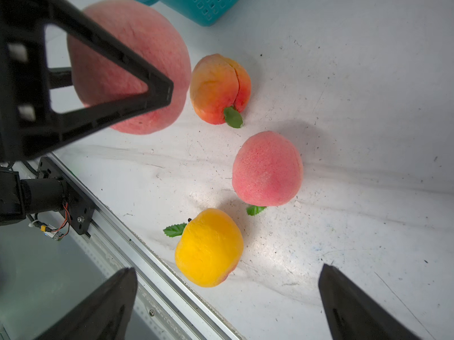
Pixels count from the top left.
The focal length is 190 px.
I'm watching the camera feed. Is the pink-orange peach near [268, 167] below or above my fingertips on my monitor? Above.
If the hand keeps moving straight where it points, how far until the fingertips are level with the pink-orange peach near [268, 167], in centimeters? Roughly 9.0 centimeters.
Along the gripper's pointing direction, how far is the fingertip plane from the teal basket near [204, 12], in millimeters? Roughly 228 millimeters.
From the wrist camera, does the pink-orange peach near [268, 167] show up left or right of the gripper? Right.
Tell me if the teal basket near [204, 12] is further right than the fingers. No.
